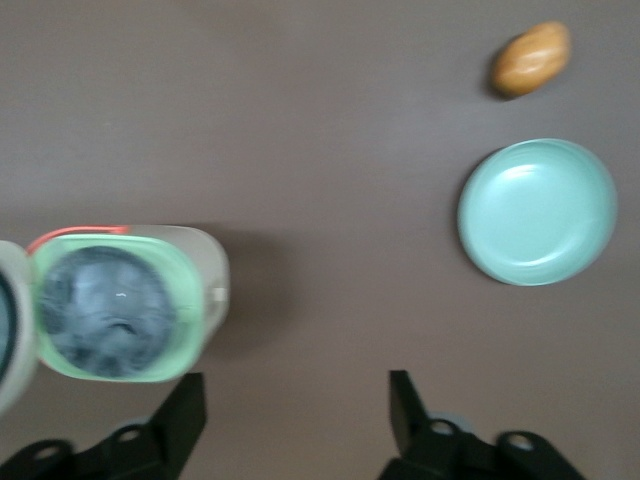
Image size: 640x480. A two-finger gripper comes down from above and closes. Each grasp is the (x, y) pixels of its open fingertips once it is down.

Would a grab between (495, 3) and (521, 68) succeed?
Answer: No

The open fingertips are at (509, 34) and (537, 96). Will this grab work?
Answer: Yes

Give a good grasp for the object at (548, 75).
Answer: [[508, 35], [545, 91]]

